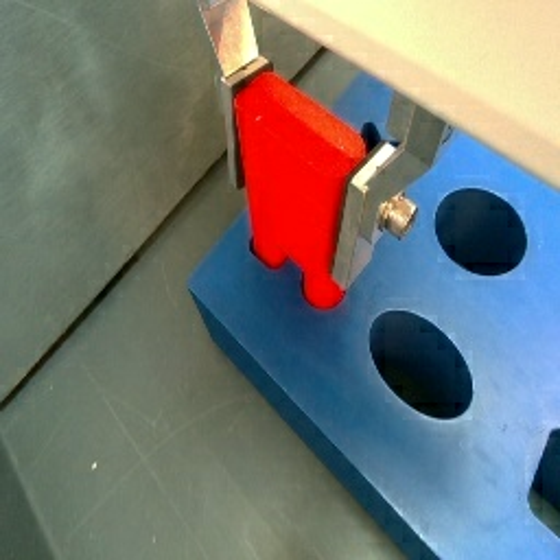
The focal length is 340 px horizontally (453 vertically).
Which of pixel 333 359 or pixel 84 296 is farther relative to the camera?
pixel 84 296

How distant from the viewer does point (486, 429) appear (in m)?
0.135

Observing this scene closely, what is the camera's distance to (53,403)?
0.219 meters

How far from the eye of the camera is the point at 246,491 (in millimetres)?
184

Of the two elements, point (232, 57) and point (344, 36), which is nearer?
point (344, 36)

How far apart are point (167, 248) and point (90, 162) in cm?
6.8

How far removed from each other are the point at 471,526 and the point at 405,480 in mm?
24

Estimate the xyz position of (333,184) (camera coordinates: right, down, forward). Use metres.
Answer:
(0.020, -0.024, 0.112)

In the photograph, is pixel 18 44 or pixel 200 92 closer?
pixel 18 44

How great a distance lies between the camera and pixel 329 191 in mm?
114

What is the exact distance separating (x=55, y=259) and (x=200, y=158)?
11.8cm

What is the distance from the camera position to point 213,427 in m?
0.200

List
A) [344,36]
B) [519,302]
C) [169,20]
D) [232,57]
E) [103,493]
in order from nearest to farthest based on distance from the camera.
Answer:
[344,36] → [232,57] → [519,302] → [103,493] → [169,20]

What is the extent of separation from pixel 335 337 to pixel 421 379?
6.2 cm

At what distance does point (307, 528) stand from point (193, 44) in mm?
266

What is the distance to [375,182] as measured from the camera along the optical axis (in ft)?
0.343

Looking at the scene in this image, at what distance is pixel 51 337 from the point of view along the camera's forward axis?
0.751 ft

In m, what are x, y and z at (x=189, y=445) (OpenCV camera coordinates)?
(-0.049, 0.071, 0.197)

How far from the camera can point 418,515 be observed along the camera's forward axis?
0.126m

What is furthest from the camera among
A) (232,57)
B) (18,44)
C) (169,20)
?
(169,20)

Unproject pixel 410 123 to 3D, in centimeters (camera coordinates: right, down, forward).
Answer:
(3.8, -3.3, 9.5)

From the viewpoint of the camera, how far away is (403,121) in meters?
0.098

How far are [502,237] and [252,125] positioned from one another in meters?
0.149
